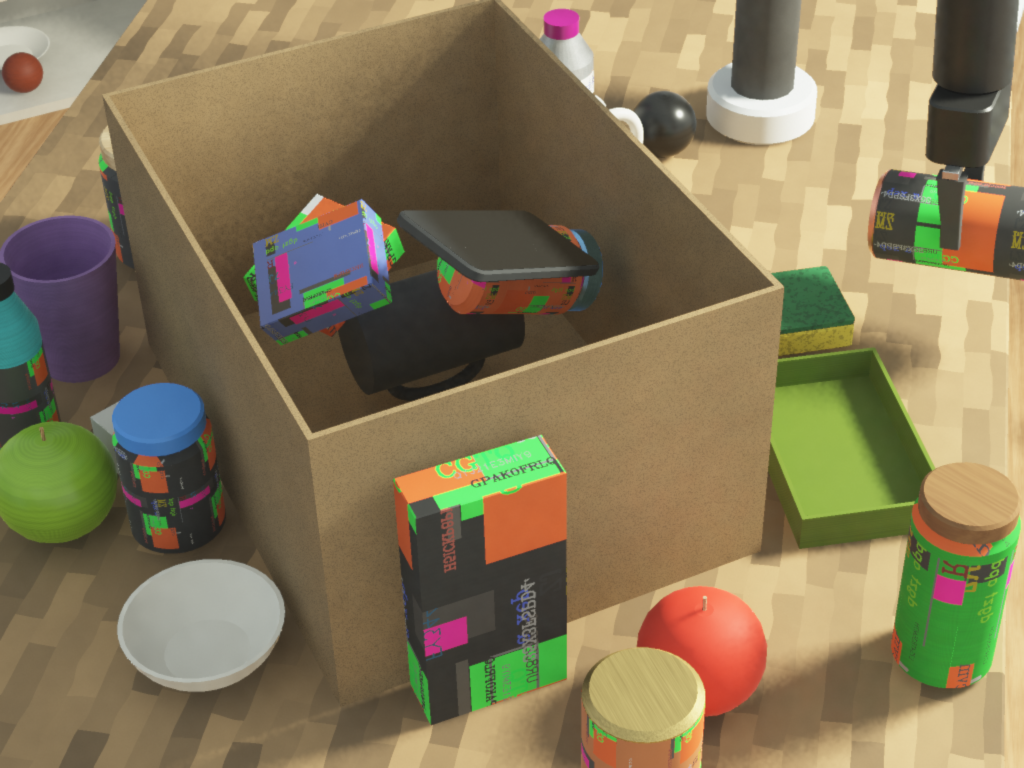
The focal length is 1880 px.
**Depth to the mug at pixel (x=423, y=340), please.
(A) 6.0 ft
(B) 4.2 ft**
(B)

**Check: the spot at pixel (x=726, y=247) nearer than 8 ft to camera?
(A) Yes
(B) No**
(A)

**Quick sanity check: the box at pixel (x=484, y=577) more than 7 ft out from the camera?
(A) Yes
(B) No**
(B)

